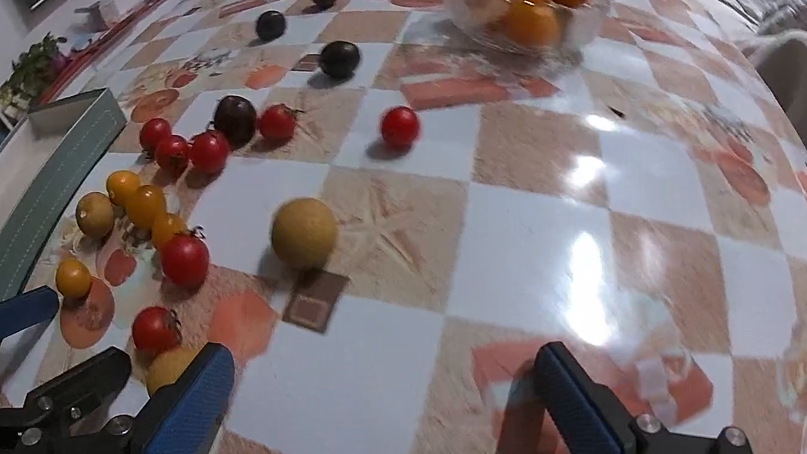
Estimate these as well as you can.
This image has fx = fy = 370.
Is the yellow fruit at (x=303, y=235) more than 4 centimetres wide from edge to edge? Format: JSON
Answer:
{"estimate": false}
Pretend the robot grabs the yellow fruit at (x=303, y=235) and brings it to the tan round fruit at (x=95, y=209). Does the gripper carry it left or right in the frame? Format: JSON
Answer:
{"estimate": "left"}
